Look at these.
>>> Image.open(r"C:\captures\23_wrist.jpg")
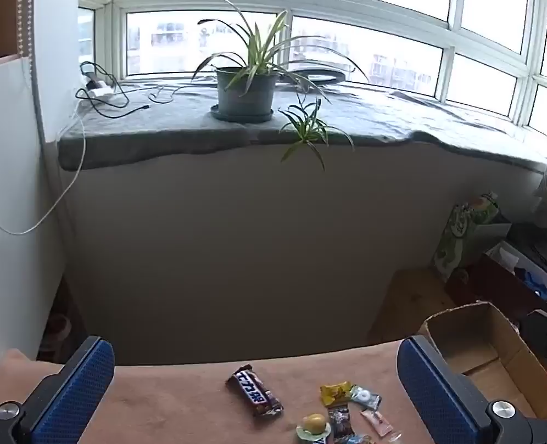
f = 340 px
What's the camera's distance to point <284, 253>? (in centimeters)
About 90.0cm
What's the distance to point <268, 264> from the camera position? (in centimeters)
About 90.6cm
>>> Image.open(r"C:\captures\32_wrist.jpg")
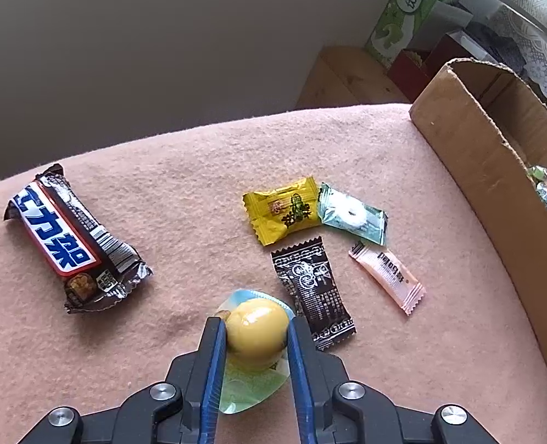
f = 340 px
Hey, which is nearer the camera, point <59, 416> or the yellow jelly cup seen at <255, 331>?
Point <59, 416>
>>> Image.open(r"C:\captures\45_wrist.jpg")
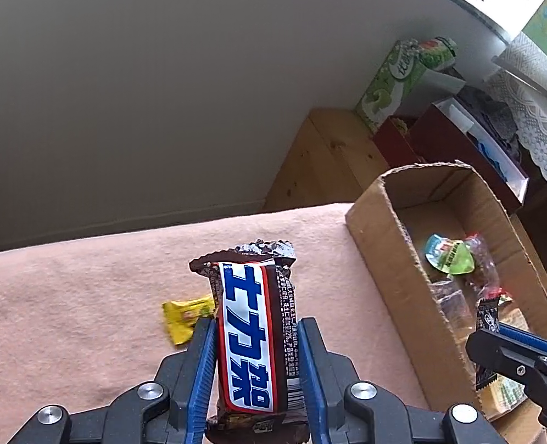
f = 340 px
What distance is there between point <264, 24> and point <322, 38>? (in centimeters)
About 14.3cm
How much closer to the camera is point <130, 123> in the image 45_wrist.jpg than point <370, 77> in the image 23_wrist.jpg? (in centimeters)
85.9cm
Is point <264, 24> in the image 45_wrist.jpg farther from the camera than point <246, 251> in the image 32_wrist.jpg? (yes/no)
Yes
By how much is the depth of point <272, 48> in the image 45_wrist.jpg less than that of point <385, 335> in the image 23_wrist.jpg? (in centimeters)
47.8cm
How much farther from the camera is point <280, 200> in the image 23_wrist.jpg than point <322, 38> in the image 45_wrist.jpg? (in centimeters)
16.9cm
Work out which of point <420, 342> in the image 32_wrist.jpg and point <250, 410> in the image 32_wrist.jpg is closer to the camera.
Point <250, 410> in the image 32_wrist.jpg
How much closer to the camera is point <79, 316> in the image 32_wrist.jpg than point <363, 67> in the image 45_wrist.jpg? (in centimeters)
62.6cm
